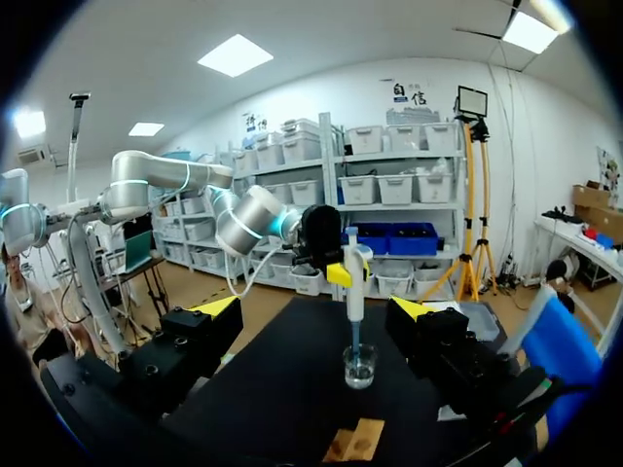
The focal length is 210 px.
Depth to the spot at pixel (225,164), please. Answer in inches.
About 88.4 in.
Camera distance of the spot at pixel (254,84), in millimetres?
About 2175 mm.
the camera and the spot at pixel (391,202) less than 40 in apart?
No.
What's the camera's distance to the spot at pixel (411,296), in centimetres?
That's 162.3 cm.
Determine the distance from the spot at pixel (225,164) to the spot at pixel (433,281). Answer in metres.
Best guess: 2.553 m.
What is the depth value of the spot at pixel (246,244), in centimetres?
Maybe 45.0 cm.
